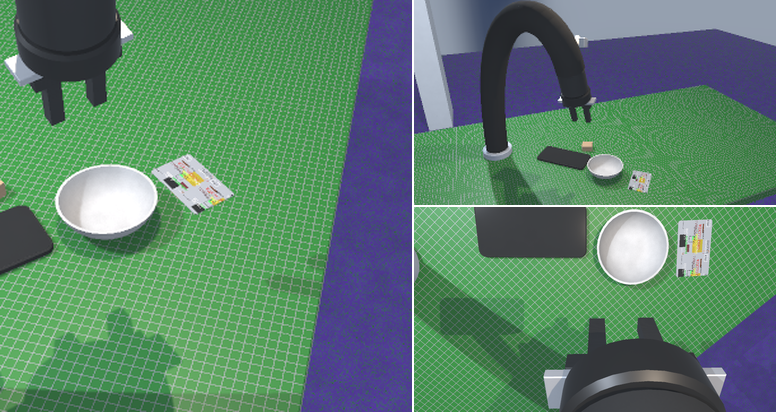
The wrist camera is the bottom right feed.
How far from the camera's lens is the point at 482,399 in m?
0.405

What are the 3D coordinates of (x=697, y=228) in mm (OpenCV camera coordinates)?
(159, -125, 357)

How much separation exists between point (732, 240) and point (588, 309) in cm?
25.6

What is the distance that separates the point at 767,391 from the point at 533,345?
64.21 inches

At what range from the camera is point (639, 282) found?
0.341m

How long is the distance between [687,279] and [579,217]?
0.650ft

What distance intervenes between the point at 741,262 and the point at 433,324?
0.506 meters

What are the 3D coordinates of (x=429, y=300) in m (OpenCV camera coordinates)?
(-0.255, -0.014, 0.356)

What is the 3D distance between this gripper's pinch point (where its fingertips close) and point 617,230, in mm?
208

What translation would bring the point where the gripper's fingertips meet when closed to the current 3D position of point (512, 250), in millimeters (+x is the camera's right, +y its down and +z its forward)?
(-142, -98, 158)

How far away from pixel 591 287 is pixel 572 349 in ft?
0.366

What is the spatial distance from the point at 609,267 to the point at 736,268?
8.43 inches

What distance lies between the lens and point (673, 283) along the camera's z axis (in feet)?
1.238

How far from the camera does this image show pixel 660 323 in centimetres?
39.3

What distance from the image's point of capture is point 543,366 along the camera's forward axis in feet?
1.304

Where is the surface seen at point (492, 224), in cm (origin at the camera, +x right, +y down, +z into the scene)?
(-14.7, -12.1, 32.8)

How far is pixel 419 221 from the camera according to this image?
32.7 centimetres

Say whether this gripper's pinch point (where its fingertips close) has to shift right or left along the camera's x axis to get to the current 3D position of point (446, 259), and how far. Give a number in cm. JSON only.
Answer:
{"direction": "left", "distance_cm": 24.2}

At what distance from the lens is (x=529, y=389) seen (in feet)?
1.333

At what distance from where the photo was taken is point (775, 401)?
1452mm

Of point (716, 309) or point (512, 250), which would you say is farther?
point (716, 309)

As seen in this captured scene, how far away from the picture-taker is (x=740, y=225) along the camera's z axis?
1.186ft

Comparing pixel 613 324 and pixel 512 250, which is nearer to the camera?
pixel 512 250
